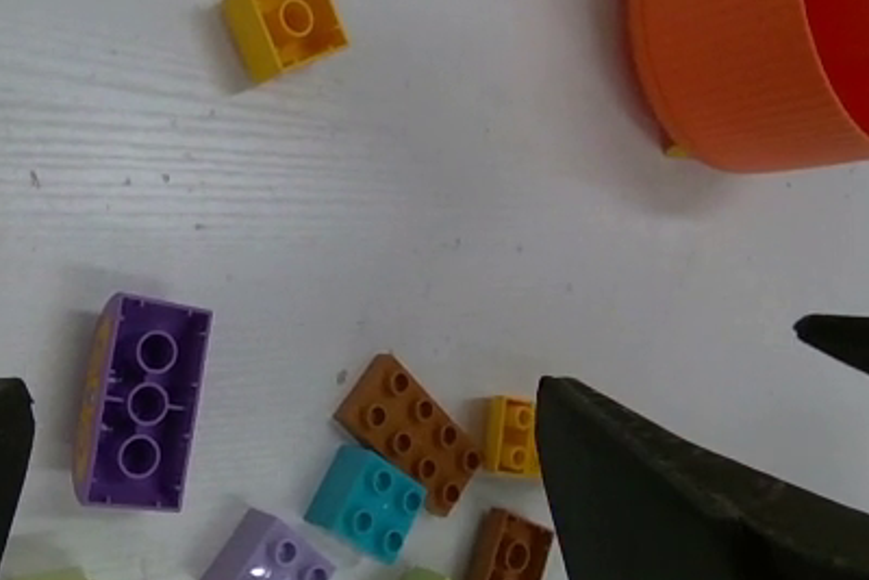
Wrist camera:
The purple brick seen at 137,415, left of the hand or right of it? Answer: Left
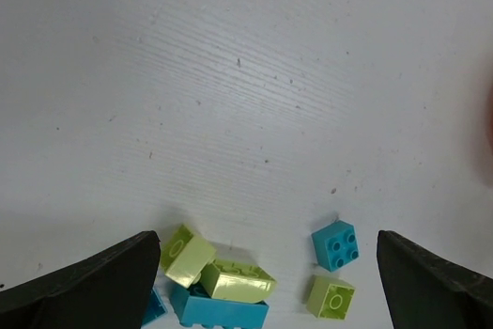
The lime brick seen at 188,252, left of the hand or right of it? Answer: Left
